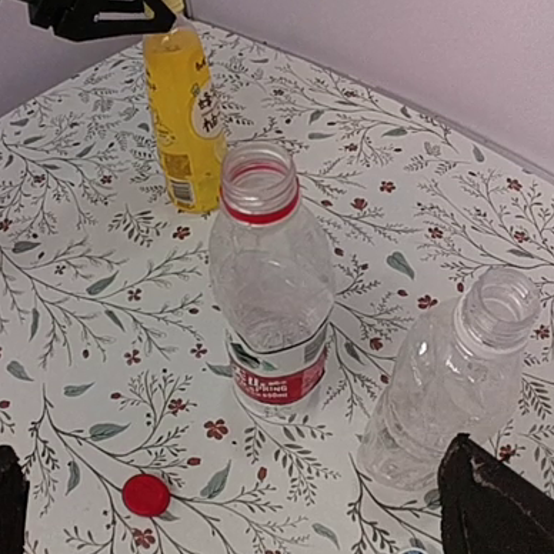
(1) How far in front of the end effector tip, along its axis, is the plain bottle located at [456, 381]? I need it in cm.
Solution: Looks like 6.4 centimeters.
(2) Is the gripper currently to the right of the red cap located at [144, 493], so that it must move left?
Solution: Yes
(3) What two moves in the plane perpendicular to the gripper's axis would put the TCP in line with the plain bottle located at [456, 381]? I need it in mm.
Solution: It's 89 millimeters to the right and 40 millimeters down in the gripper's frame.
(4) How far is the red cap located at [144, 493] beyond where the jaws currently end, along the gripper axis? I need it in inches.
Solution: About 5.1 inches along the axis.
